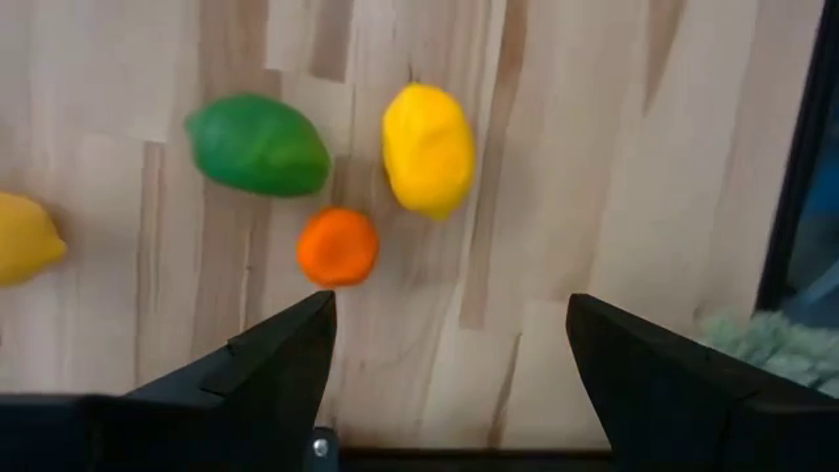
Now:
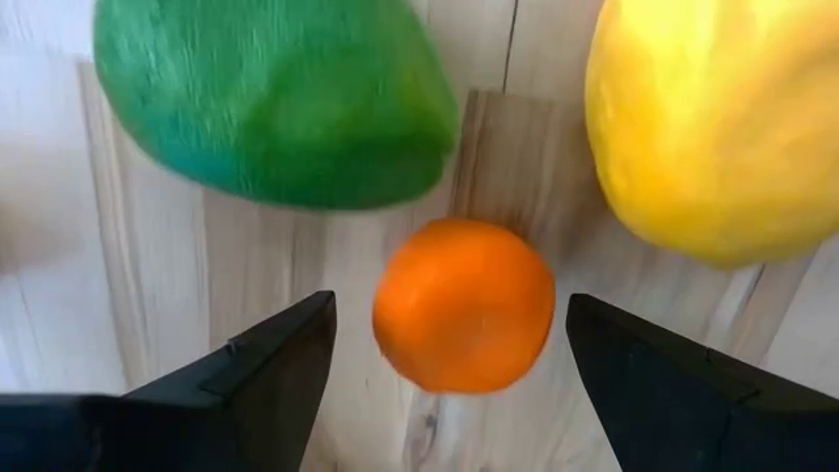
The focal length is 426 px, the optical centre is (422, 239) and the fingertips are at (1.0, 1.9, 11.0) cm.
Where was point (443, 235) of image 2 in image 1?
[328, 209]
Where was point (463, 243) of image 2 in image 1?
[336, 215]
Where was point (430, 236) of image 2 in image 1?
[323, 211]
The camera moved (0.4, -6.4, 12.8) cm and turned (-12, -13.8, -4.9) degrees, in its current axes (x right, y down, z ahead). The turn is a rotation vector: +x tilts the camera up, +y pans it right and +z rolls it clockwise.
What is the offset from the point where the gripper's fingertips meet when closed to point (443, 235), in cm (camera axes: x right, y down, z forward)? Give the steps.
Match in image 1: (328, 209)
Lens distortion: small
Corrected for the turn = (328, 209) rotated by (12, 13.8, 4.9) degrees = (438, 114)
Parallax in y = 114 - 235 = -121 px
Pixels from centre = 114 - 239 = -125 px
Depth = (focal length * move down - pixels from centre * move ahead) / parallax = (426 * (-6.4) - (-125) * 12.8) / (-121) = (-2726.4 - (-1600)) / (-121) = -1126.4 / (-121) = 9.3 cm
Right of the camera = (x - centre x) * depth / focal length = (443 - 422) * 9.3 / 426 = 0.5 cm
Down from the camera = (y - centre y) * depth / focal length = (235 - 239) * 9.3 / 426 = -0.1 cm
Offset = (right, down, depth) - fingertips = (0.5, -0.1, 9.3) - (1.0, 1.9, 11.0) = (-0.5, -2.0, -1.7) cm
Between the fingers? no
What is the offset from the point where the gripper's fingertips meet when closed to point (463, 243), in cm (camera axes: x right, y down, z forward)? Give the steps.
Match in image 1: (336, 215)
Lens distortion: small
Corrected for the turn = (336, 215) rotated by (12, 13.8, 4.9) degrees = (445, 121)
Parallax in y = 121 - 243 = -122 px
Pixels from centre = 121 - 239 = -118 px
Depth = (focal length * move down - pixels from centre * move ahead) / parallax = (426 * (-6.4) - (-118) * 12.8) / (-122) = (-2726.4 - (-1510.4)) / (-122) = -1216 / (-122) = 10.0 cm
Right of the camera = (x - centre x) * depth / focal length = (463 - 422) * 10.0 / 426 = 1.0 cm
Down from the camera = (y - centre y) * depth / focal length = (243 - 239) * 10.0 / 426 = 0.1 cm
Offset = (right, down, depth) - fingertips = (1.0, 0.1, 10.0) - (1.0, 1.9, 11.0) = (0.0, -1.8, -1.0) cm
Between the fingers? no
